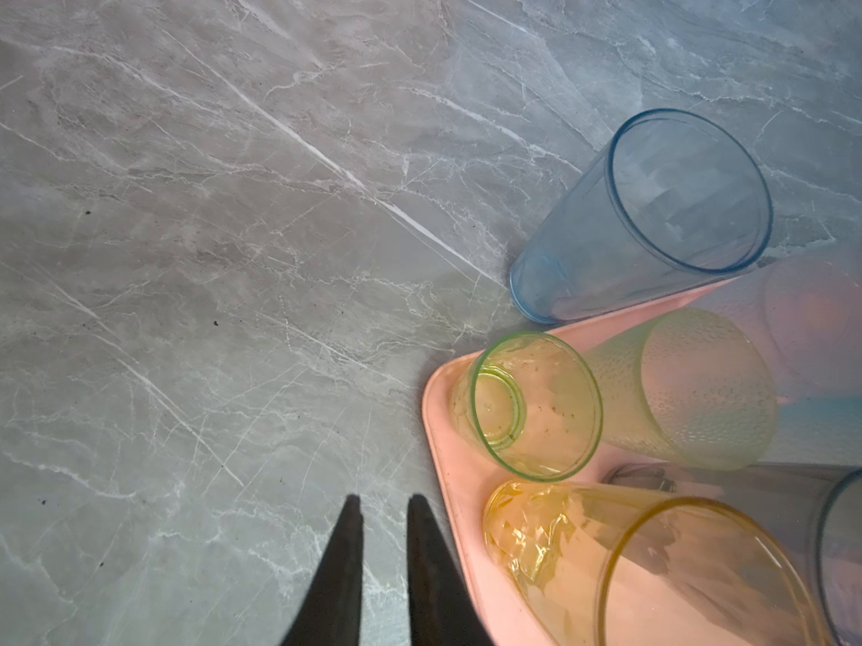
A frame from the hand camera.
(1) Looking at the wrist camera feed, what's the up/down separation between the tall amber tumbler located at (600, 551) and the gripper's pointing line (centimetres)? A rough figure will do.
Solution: Down by 5 cm
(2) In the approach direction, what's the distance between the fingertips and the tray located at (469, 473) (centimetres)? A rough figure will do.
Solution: 12 cm
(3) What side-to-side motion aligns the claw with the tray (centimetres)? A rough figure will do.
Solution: Right by 6 cm
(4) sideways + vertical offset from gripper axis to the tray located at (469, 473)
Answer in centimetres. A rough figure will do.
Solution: Right by 6 cm, down by 13 cm
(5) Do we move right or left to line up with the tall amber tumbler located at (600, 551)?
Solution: Right
